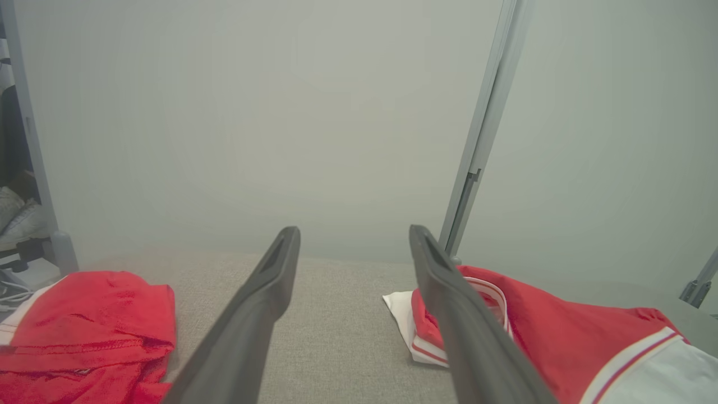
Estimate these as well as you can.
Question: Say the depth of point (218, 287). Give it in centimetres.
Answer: approximately 33.4 cm

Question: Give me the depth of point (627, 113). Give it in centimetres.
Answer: approximately 66.5 cm

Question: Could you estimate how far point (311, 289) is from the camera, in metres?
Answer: approximately 0.354 m

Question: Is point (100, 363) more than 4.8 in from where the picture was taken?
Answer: yes

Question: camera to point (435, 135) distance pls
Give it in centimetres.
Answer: approximately 64.3 cm

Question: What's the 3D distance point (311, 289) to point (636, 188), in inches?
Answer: approximately 37.1 in

